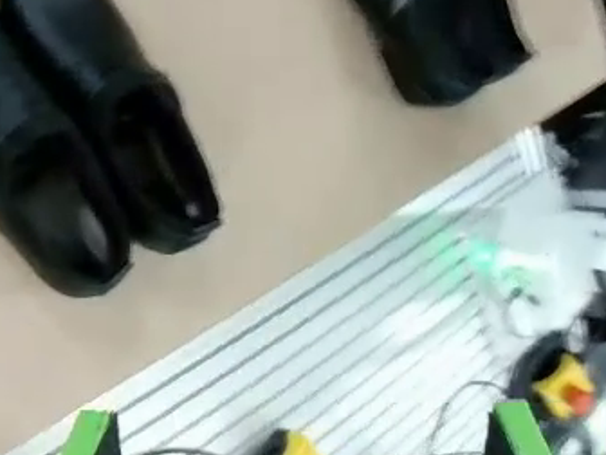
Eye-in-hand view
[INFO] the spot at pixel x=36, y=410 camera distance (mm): 462
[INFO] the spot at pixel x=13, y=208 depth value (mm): 375
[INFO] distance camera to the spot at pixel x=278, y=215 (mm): 577
